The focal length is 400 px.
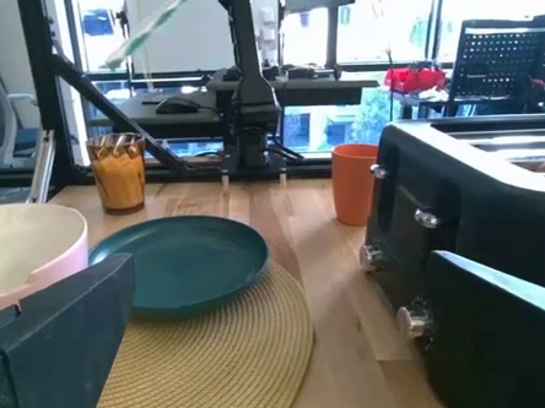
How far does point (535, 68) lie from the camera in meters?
2.33

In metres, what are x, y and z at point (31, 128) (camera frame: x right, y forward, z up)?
(-1.701, 2.702, 0.537)

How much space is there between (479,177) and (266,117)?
0.51 meters

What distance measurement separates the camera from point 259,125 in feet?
2.39

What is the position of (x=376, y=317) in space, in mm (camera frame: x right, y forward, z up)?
(97, 383, -107)

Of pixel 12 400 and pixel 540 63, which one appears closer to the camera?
pixel 12 400

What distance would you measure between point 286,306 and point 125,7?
323.2 cm

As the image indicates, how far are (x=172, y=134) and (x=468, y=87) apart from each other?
1.97m

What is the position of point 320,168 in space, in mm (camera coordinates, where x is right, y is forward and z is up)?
(92, 779, 69)

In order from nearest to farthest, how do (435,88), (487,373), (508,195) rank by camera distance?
(487,373), (508,195), (435,88)

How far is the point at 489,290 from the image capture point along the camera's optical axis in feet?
0.29

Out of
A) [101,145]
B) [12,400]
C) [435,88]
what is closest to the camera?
[12,400]

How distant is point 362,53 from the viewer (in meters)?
3.54

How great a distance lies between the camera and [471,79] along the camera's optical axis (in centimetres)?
233.8

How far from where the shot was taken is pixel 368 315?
38.5cm

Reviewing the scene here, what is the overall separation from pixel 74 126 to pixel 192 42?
2.61 meters

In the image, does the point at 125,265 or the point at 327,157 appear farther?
the point at 327,157

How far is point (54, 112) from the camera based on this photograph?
2.249 feet

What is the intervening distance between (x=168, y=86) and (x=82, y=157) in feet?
8.74

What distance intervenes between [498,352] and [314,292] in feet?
1.12

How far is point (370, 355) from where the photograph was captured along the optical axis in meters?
0.34

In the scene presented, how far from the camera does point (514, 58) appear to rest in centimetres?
229.7

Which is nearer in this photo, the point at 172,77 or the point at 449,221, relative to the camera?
the point at 449,221
